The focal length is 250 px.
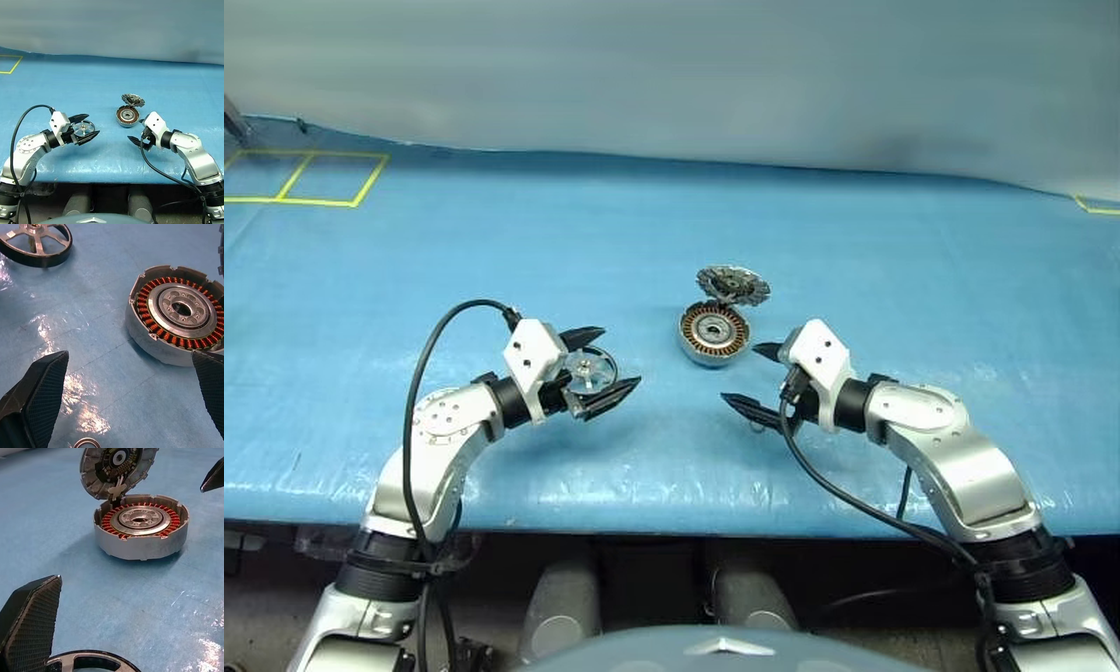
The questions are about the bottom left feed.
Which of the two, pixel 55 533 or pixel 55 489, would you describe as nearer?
pixel 55 533

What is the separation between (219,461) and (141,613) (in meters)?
0.16

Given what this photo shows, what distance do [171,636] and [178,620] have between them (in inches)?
0.64

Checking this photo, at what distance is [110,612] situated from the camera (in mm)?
197

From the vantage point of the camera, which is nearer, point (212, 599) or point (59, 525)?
point (212, 599)

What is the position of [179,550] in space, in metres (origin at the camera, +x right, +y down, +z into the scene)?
(0.070, -0.010, 0.257)

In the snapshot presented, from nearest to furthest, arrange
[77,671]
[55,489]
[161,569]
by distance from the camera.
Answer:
[77,671] → [161,569] → [55,489]

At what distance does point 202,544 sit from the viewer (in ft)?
0.87

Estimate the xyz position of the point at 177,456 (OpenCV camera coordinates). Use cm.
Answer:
(13.7, -21.6, 50.4)

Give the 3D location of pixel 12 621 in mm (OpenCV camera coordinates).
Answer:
(-27, 17, 69)

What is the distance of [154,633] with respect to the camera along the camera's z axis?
0.18 m

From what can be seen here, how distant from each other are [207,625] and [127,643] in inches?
2.38

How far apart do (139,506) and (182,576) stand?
0.09 m

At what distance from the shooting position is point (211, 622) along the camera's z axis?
0.607 ft

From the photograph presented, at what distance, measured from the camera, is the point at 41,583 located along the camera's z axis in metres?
0.09

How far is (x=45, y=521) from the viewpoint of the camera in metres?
0.32

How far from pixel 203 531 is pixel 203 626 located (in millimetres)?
137

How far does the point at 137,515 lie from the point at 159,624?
0.12m

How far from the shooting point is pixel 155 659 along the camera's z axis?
164 mm

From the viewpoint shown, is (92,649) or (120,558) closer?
(92,649)

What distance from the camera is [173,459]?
1.598ft

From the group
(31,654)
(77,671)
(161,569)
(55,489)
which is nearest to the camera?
(31,654)

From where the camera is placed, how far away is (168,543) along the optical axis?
226mm
